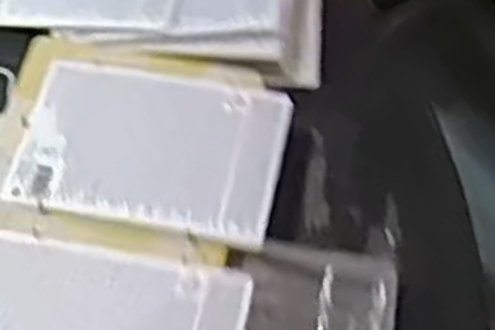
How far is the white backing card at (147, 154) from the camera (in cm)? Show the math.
Edge pixels: (25, 123), (279, 174)
Real span ≈ 17.1 cm
Span in pixels = √((279 − 25)² + (174 − 123)²) = 259 px
Focal length ≈ 970 px
Depth = focal length × real span ÷ span in pixels = 970 × 17.1 ÷ 259 = 64.0 cm
